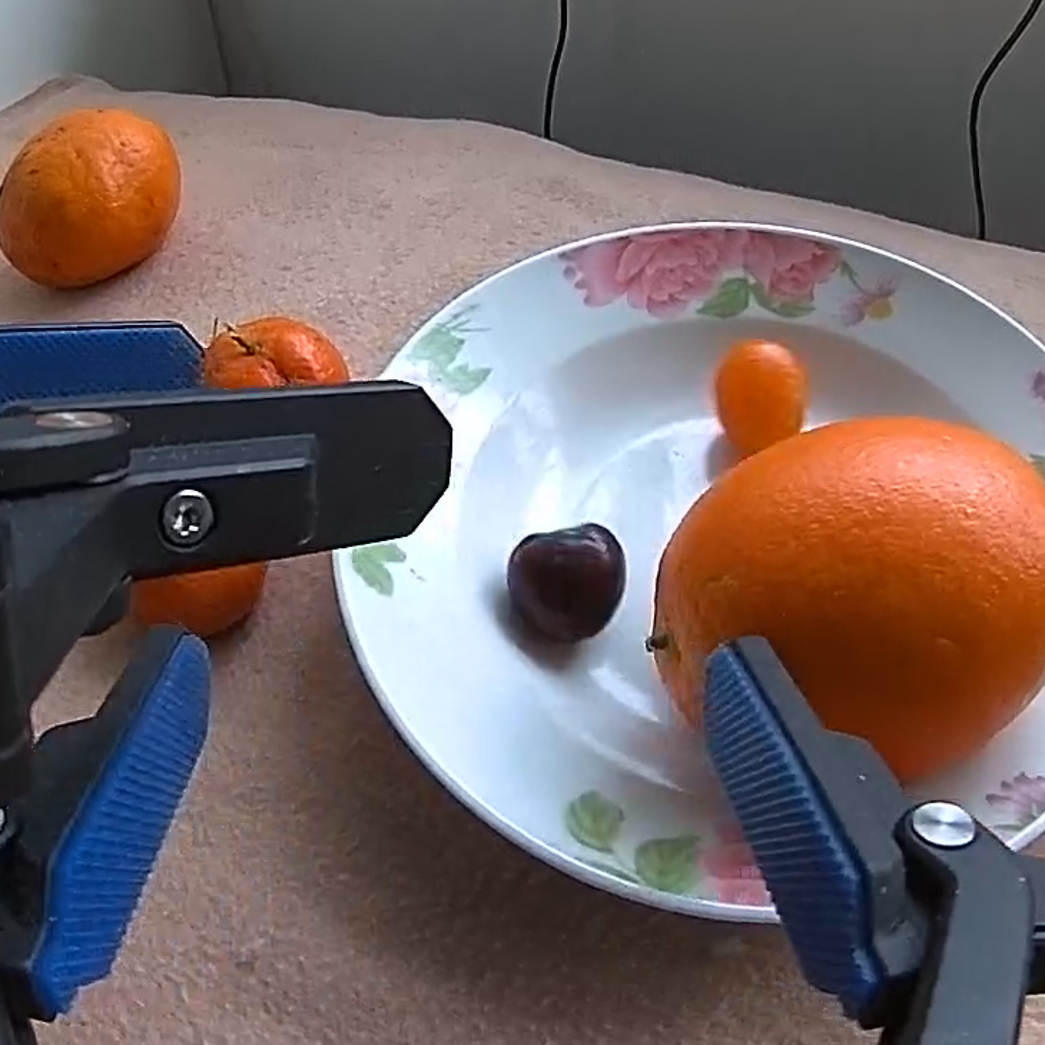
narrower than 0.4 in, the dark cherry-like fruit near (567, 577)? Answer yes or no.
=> no
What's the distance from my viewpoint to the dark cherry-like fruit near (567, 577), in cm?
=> about 17.1 cm
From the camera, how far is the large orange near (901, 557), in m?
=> about 0.115 m
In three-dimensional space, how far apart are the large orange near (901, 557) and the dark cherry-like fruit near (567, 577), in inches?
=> about 2.8 in
